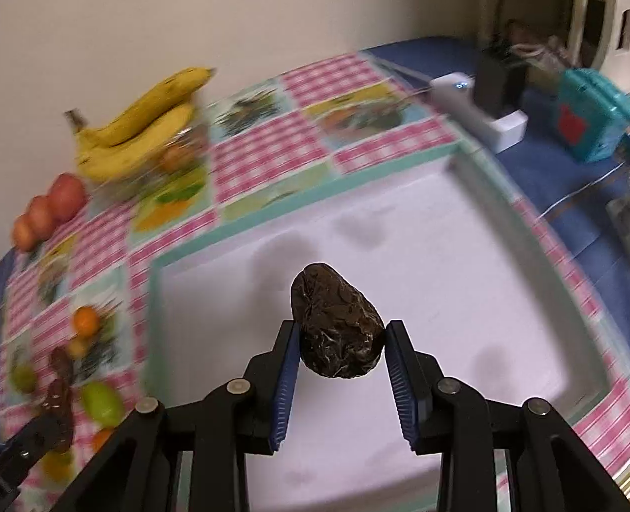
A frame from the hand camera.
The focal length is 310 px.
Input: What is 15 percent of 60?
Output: It is 9
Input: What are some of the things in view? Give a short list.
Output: Gripper, dark wrinkled object, tray, bananas, checked tablecloth, power strip
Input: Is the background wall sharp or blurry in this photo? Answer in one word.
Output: Blurry
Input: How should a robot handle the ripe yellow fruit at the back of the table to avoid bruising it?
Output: Grip gently, without squeezing
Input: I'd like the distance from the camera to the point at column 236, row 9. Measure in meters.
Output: 0.312
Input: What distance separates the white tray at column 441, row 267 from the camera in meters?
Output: 0.203
